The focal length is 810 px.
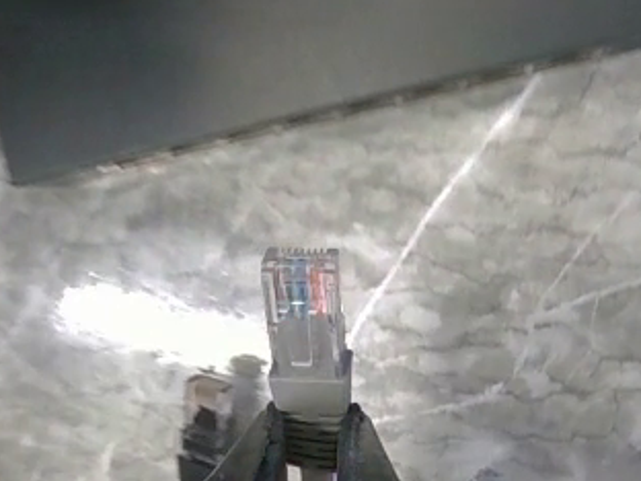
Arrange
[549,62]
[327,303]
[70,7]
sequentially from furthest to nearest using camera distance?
[70,7] → [549,62] → [327,303]

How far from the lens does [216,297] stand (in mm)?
215

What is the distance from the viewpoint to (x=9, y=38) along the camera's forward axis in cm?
19.5

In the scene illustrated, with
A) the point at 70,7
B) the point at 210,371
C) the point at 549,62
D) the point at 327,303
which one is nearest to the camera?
the point at 327,303

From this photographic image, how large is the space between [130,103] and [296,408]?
0.09 metres

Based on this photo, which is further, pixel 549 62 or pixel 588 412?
pixel 588 412

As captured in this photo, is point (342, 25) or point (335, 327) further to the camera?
point (342, 25)

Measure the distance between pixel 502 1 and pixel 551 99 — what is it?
0.03 metres

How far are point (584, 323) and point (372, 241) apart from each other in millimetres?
56

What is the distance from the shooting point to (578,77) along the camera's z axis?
190mm

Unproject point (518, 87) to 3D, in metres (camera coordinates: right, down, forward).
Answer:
(0.047, -0.036, 0.193)

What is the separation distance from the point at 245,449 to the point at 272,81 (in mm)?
89

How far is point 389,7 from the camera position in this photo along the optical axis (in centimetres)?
17.4

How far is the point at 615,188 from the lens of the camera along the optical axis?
19.0 centimetres

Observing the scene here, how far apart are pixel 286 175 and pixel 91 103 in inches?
1.94

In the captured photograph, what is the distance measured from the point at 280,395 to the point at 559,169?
0.308ft

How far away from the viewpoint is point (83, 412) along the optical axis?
226 millimetres

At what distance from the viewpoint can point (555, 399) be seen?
0.20 meters

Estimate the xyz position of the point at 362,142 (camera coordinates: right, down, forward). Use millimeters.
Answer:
(10, -24, 203)

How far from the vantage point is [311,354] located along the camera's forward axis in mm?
135

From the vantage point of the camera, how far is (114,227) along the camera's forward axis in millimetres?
220

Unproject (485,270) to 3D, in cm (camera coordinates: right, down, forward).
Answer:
(4.1, 0.7, 19.8)
